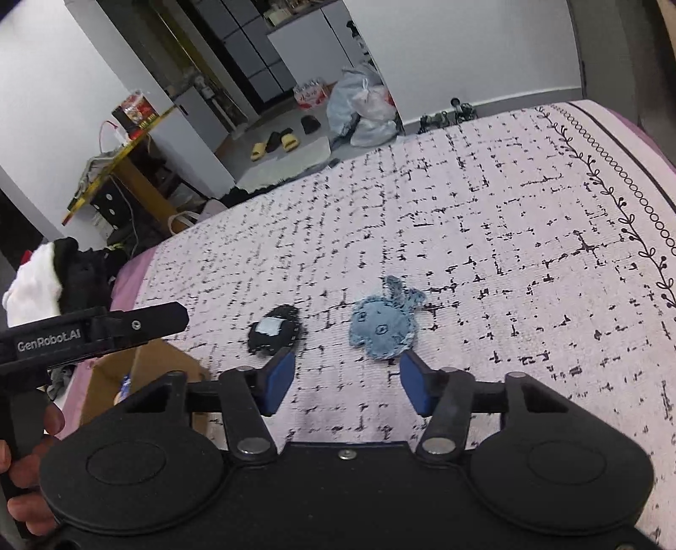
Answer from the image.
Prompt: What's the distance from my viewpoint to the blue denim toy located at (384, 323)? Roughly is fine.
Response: 25 centimeters.

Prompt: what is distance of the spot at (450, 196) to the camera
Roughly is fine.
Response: 33 centimeters.

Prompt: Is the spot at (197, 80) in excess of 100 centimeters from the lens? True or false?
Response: True.

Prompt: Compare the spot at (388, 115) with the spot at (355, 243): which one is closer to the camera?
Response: The spot at (355, 243).

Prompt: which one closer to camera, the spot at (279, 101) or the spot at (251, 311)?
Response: The spot at (251, 311).

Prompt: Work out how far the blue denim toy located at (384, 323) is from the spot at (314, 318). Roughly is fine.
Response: 9 centimeters.

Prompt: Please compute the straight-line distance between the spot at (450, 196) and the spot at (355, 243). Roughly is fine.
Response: 12 centimeters.

